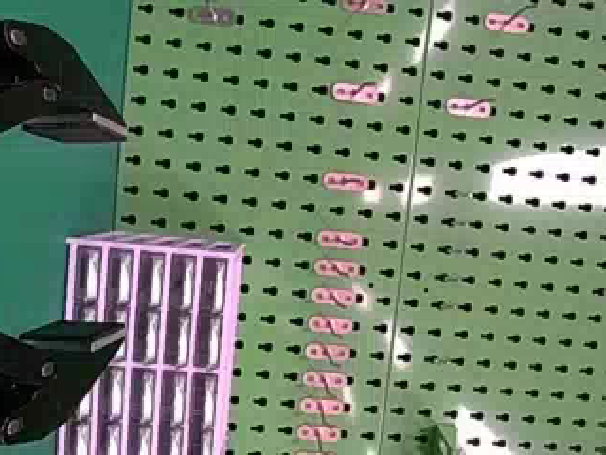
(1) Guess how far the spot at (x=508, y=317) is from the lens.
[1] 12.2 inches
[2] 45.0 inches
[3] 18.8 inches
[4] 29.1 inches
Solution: [4] 29.1 inches
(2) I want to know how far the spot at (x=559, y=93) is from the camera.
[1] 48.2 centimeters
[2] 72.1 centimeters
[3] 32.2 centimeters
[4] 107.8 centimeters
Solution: [2] 72.1 centimeters
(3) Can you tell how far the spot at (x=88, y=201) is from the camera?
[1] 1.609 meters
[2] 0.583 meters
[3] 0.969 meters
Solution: [2] 0.583 meters
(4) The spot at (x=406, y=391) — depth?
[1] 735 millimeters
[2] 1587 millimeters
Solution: [1] 735 millimeters
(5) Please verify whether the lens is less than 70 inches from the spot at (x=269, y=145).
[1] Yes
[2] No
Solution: [1] Yes
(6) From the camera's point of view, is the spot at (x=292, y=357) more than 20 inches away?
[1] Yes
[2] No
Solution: [1] Yes
